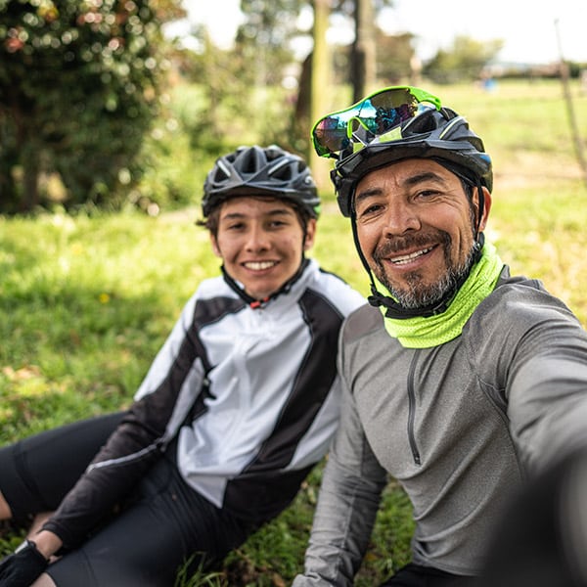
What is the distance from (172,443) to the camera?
2.96 m

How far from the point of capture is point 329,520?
234 cm

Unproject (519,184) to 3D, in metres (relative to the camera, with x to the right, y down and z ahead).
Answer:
(3.80, -1.83, 10.77)

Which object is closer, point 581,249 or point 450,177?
point 450,177

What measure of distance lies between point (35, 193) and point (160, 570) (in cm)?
869

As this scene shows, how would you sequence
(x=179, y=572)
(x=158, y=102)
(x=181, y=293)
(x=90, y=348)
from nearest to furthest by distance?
(x=179, y=572), (x=90, y=348), (x=181, y=293), (x=158, y=102)

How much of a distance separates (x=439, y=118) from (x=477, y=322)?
2.17 feet

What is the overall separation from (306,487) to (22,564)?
1643mm

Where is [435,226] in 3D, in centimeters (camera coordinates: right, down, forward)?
(43, -20, 195)

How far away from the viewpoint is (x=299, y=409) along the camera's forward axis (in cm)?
267

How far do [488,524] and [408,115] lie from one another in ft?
4.28

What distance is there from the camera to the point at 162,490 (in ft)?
9.10

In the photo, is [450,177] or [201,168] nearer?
[450,177]

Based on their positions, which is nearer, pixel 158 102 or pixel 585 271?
pixel 585 271

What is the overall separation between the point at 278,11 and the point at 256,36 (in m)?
8.11

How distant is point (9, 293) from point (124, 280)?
101cm

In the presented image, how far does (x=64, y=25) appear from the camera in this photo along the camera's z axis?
323 inches

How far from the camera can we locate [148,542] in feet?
8.14

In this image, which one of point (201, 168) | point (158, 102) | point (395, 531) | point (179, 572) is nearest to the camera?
point (179, 572)

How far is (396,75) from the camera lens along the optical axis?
2717 centimetres

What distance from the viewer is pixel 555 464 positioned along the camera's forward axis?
98cm

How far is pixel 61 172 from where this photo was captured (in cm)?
965

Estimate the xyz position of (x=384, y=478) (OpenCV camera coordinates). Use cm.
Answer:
(35, 71, 244)
